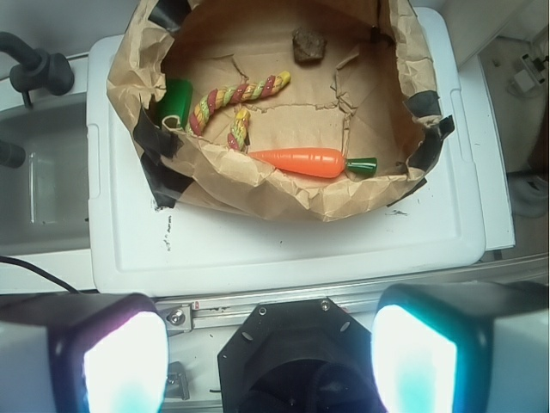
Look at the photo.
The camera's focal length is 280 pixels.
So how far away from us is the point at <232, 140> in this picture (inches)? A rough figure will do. Close to 11 inches.
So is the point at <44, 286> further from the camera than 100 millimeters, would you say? yes
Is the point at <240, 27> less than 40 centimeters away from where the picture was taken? yes
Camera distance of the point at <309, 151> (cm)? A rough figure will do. Estimated at 28 centimeters.
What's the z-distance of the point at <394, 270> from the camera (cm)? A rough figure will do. 29 centimeters.
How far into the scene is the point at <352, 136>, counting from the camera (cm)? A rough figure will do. 29 centimeters or so.
